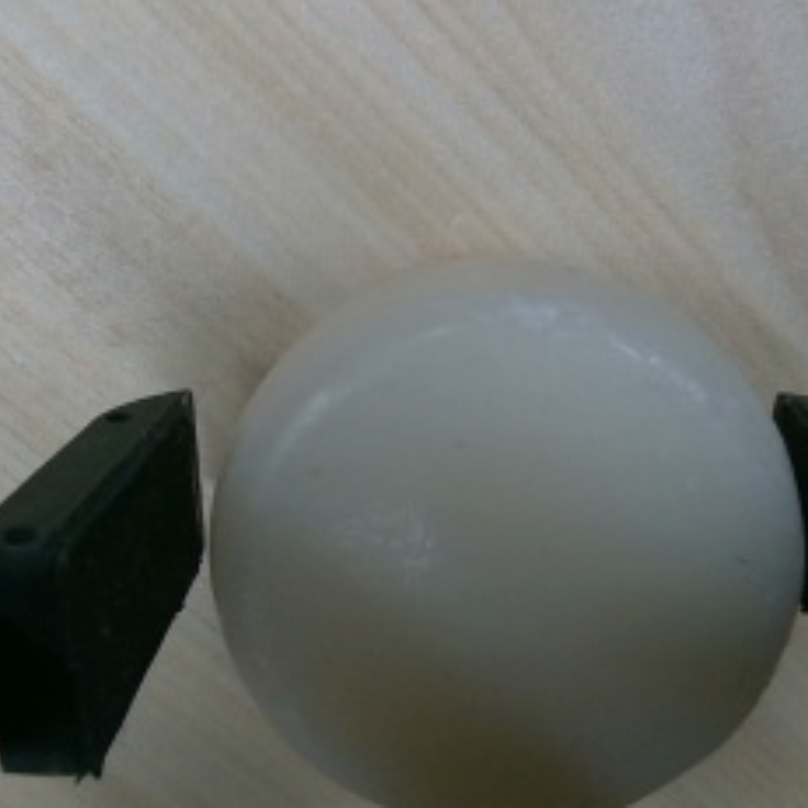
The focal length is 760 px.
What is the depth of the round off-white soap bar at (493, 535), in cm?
8.0
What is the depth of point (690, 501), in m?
0.076
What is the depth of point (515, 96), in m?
0.100
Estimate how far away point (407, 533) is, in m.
0.076
